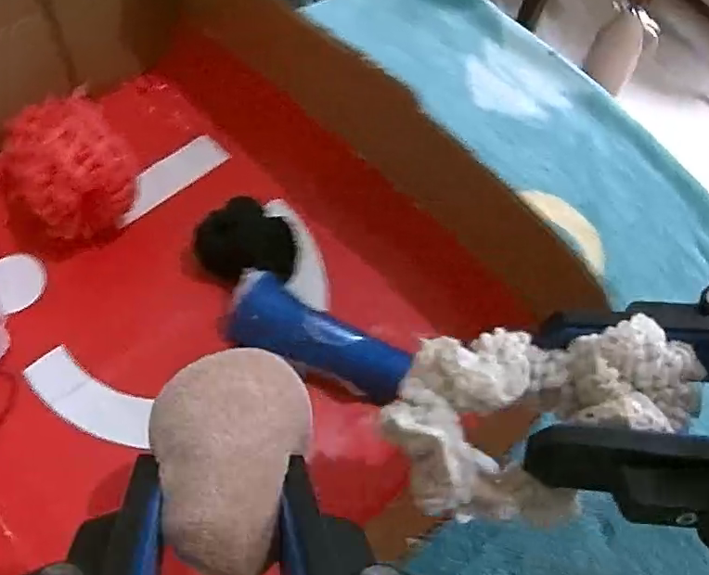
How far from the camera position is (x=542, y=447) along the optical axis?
0.365 feet

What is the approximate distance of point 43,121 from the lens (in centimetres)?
20.9

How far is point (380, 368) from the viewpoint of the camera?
0.684 ft

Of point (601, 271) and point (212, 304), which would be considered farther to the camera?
point (601, 271)

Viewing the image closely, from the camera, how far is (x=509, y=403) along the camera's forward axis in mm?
116

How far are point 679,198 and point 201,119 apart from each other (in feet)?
0.960

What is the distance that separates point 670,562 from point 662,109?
5.534 feet

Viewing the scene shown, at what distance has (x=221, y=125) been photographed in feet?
0.909

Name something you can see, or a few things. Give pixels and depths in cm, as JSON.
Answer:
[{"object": "tan sponge", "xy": [226, 466], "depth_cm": 10.0}, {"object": "blue tube", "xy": [311, 338], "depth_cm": 20.6}, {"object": "teal cloth", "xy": [634, 169], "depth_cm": 32.3}]

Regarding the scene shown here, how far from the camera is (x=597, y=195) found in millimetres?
305

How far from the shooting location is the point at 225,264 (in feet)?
0.726

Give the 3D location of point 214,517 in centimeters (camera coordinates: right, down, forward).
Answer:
(-2.4, 4.1, 9.2)

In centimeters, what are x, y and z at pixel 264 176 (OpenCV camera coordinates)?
(-4.2, -5.3, 26.7)

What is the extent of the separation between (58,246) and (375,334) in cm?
14.8

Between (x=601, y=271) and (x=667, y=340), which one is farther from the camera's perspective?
(x=601, y=271)

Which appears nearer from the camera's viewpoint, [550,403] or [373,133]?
[550,403]

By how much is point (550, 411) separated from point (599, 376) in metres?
0.015

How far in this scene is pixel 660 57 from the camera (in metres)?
1.697
